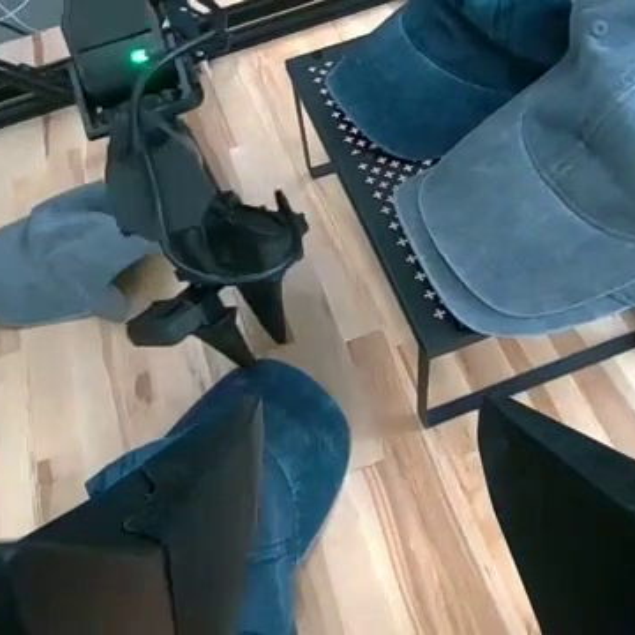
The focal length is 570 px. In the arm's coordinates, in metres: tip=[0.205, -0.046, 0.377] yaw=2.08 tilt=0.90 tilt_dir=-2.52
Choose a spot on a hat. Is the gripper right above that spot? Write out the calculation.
Hat: pixel (628, 173)
Going straight down, the gripper lands at: (412, 597)
Gap right in the image ≈ 0.133 m
Gap up in the image ≈ 0.182 m
Image right, in the arm's axes = (cos(yaw), sin(yaw)) = (cos(2.08), sin(2.08)) = (-0.487, 0.873)
Image up, in the arm's axes = (-sin(yaw), cos(yaw)) = (-0.873, -0.487)
Move = gap right × image right + gap up × image up = 0.133 × (-0.487, 0.873) + 0.182 × (-0.873, -0.487) = (-0.224, 0.027) m
New position = tip + move = (0.205, -0.046) + (-0.224, 0.027) = (-0.019, -0.019) m
Length of the move = √((-0.224)² + 0.027²) = 0.226 m
Lined up (within 0.02 m)? 0.226 ≥ 0.02, so no
